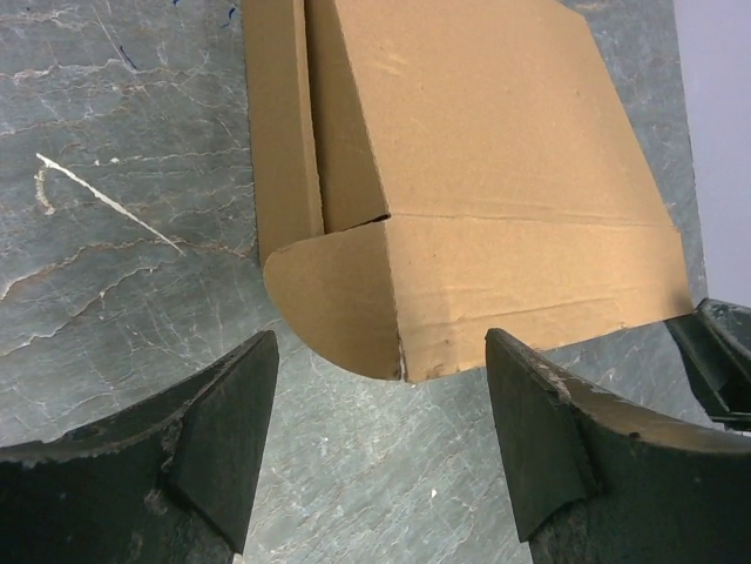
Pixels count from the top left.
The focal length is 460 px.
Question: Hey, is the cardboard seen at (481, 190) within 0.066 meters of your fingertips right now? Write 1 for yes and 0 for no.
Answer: 0

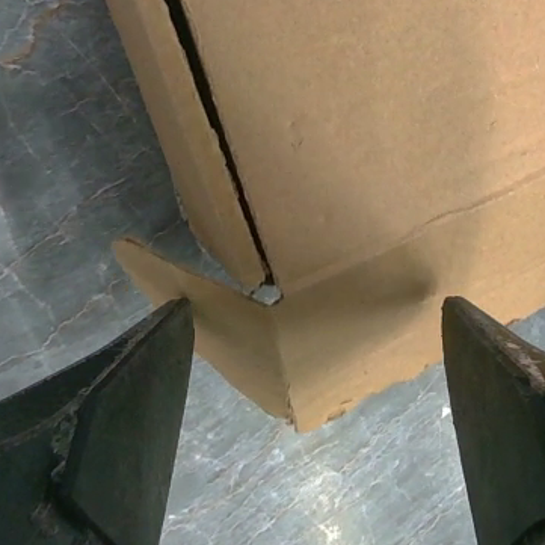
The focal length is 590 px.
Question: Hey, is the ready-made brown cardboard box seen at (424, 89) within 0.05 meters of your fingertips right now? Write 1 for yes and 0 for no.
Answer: 0

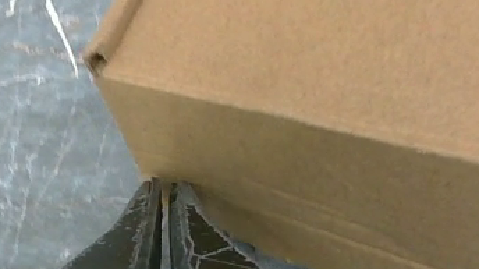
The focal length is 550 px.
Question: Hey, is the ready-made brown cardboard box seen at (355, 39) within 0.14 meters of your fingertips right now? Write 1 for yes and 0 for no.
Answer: 1

